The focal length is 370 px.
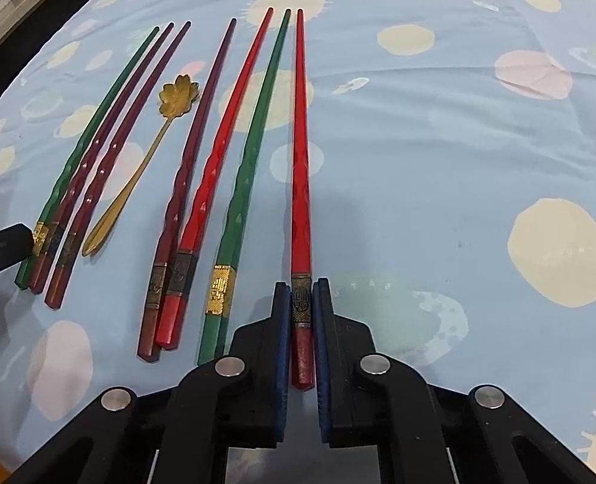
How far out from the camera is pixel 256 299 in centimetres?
13.5

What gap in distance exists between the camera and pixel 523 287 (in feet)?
0.37

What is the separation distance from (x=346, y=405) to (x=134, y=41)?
0.32m

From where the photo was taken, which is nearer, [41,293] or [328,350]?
[328,350]

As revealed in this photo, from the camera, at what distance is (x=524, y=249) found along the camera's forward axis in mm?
120

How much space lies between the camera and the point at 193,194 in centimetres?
16.5

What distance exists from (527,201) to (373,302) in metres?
0.08

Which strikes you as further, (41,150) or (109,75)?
(109,75)

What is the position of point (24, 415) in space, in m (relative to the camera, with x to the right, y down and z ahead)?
(-0.131, 0.088, 0.127)

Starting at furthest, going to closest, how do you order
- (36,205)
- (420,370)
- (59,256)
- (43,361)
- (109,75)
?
(109,75) > (36,205) > (59,256) > (43,361) > (420,370)

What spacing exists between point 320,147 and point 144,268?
0.311ft

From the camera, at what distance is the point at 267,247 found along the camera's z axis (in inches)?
5.66

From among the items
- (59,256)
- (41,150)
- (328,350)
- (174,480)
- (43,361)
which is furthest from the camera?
(41,150)

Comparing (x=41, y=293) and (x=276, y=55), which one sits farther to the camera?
(x=276, y=55)

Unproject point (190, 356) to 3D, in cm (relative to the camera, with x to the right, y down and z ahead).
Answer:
(-3.9, 4.3, 12.9)

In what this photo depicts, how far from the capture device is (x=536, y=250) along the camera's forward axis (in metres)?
0.12

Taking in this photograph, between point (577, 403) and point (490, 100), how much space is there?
0.466 ft

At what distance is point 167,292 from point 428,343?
3.84 inches

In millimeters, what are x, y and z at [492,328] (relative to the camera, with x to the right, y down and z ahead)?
(65, 31, 111)

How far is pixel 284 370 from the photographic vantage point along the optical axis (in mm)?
80

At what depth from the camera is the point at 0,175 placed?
21.9 centimetres

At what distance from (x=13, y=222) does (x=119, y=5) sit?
31.2cm

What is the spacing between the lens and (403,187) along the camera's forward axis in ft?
0.47
